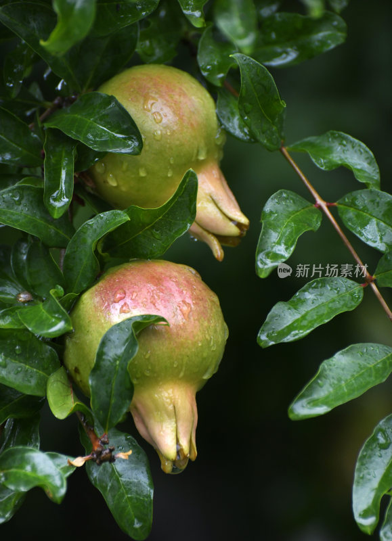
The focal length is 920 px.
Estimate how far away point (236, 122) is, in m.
0.425
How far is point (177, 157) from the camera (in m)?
0.398
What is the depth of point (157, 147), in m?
0.393
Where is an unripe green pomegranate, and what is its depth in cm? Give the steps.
Location: (158, 347)
Endpoints: (133, 262), (184, 466)
Apparent span = sqrt((184 - 133)^2 + (466 - 262)^2) = 210 px
Actual span ≈ 8.4 cm
Depth = focal length * actual span / apparent span = 920 * 8.4 / 210 = 36.8 cm
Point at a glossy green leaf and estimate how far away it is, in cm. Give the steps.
Location: (116, 369)
Endpoints: (105, 431), (131, 318)
Apparent span = sqrt((131 - 105)^2 + (431 - 318)^2) = 116 px
Actual span ≈ 4.4 cm
Depth = focal length * actual span / apparent span = 920 * 4.4 / 116 = 34.9 cm
